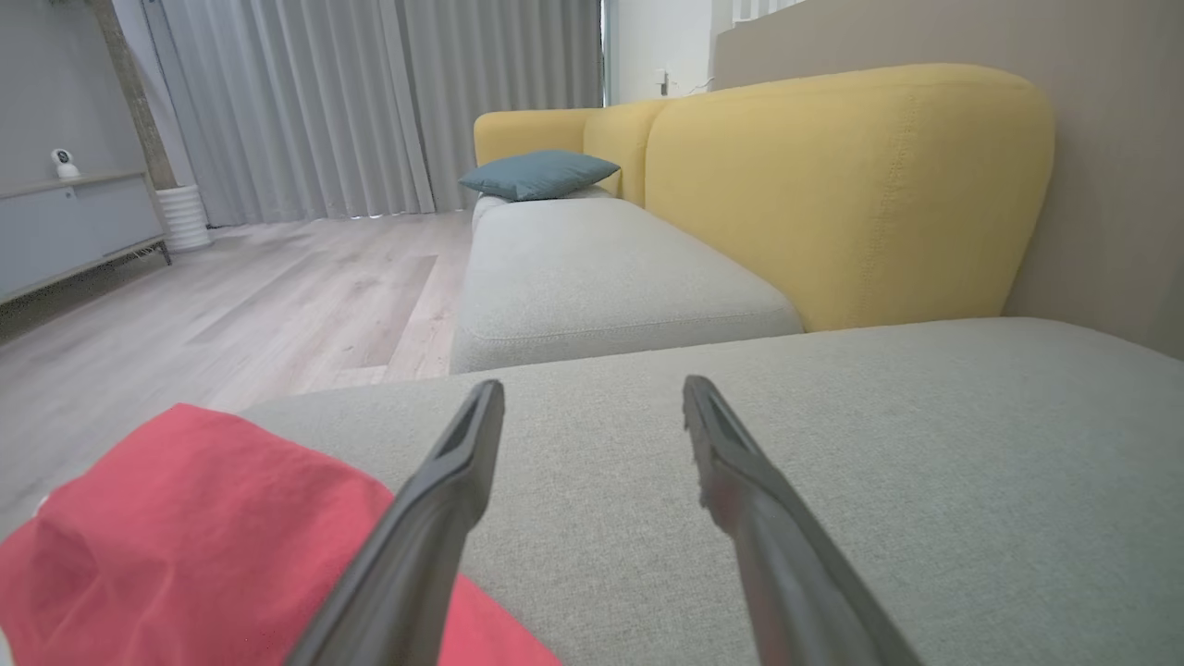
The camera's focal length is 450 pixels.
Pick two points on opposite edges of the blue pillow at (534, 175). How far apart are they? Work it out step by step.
Actual span ≈ 64.6 cm
Opposite edges: (460, 183), (619, 167)
Apparent span = √((619 − 460)² + (183 − 167)²) = 160 px
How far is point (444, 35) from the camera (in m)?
3.068
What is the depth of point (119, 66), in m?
2.231
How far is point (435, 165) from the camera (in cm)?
341.3
